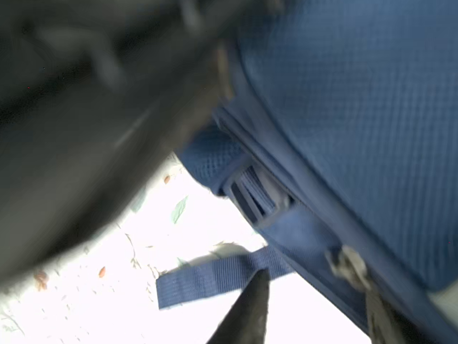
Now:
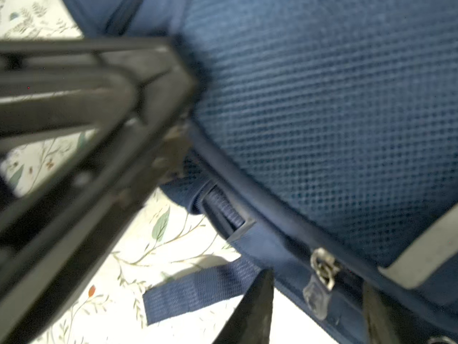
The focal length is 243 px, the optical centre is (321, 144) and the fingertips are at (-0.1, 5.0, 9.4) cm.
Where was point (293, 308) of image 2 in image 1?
[326, 302]
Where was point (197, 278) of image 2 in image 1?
[216, 267]
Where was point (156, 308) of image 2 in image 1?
[170, 294]
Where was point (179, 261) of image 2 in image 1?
[198, 248]
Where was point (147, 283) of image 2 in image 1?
[161, 269]
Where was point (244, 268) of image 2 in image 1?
[266, 260]
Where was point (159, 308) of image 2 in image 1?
[173, 295]
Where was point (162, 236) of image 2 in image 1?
[181, 220]
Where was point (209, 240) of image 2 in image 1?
[231, 228]
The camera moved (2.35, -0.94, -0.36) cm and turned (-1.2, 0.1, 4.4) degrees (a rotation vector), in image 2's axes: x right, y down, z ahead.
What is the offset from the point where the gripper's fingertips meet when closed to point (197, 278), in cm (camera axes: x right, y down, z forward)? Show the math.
Match in image 1: (216, 267)
Lens distortion: small
Corrected for the turn = (216, 267) rotated by (1.2, -0.1, -4.4) degrees = (226, 268)
Parallax in x = 226 - 197 = 29 px
Pixels from centre = 226 - 321 = -95 px
Depth = (focal length * move right - pixels from centre * move ahead) / parallax = (243 * 2.35 - (-95) * (-0.36)) / 29 = (571.05 - 34.2) / 29 = 536.85 / 29 = 18.5 cm
Right of the camera ~ -9.4 cm
Down from the camera ~ 9.6 cm
Offset = (right, down, depth) - fingertips = (-9.4, 9.6, 18.5) - (-0.1, 5.0, 9.4) = (-9.3, 4.6, 9.1) cm
Between the fingers? no
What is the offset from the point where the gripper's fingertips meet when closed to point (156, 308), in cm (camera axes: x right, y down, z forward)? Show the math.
Match in image 1: (170, 294)
Lens distortion: small
Corrected for the turn = (170, 294) rotated by (1.2, -0.1, -4.4) degrees = (183, 298)
Parallax in x = 183 - 156 = 27 px
Pixels from centre = 183 - 321 = -138 px
Depth = (focal length * move right - pixels from centre * move ahead) / parallax = (243 * 2.35 - (-138) * (-0.36)) / 27 = (571.05 - 49.68) / 27 = 521.37 / 27 = 19.3 cm
Right of the camera ~ -13.1 cm
Down from the camera ~ 12.2 cm
Offset = (right, down, depth) - fingertips = (-13.1, 12.2, 19.3) - (-0.1, 5.0, 9.4) = (-13.0, 7.2, 9.9) cm
Between the fingers? no
